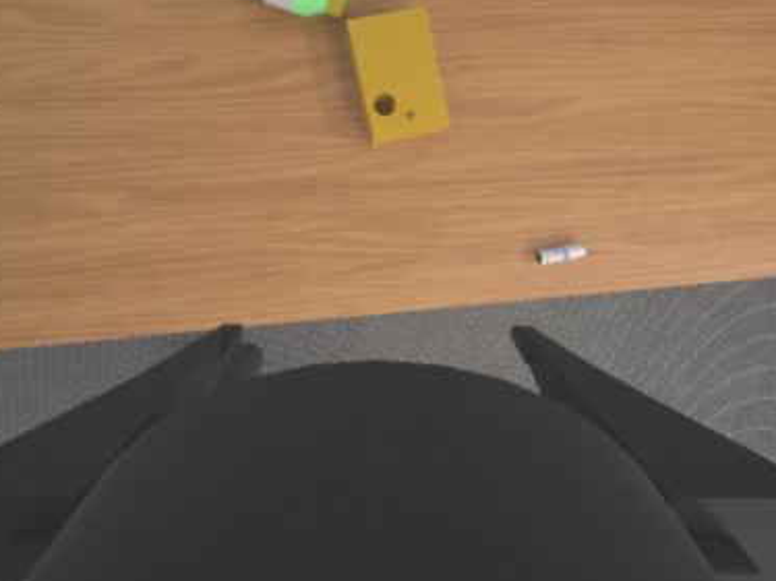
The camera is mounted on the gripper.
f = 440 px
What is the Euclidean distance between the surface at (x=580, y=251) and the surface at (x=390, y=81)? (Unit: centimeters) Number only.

26.3

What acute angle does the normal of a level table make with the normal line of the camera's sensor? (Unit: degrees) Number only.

10

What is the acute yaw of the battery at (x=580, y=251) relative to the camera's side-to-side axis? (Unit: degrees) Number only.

10

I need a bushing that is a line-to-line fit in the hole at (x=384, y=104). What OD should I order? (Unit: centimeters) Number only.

2.2

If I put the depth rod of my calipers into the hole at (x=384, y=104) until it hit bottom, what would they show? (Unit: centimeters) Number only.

2.5

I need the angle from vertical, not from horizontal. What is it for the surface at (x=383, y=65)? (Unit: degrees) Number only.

90

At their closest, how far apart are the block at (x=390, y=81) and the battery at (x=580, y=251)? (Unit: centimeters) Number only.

16.2

